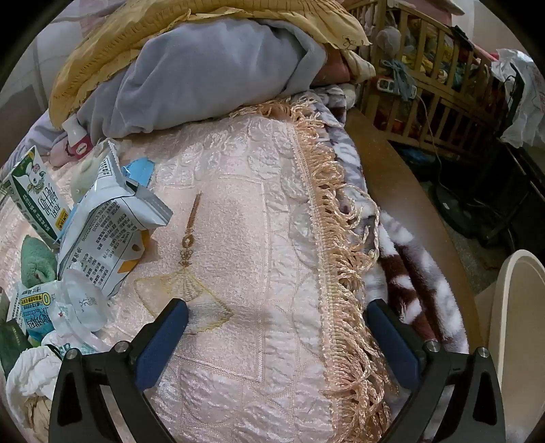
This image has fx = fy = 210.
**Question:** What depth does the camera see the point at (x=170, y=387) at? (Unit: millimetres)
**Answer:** It's 74 mm away.

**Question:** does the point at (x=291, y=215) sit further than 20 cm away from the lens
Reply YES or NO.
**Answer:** NO

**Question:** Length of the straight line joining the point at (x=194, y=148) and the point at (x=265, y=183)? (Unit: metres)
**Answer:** Approximately 0.11 m.

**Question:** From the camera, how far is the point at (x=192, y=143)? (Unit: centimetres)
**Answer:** Somewhere near 21 cm.

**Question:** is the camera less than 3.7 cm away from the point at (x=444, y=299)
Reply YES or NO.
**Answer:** NO

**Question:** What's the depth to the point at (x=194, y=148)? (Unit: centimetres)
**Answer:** It's 20 cm away.

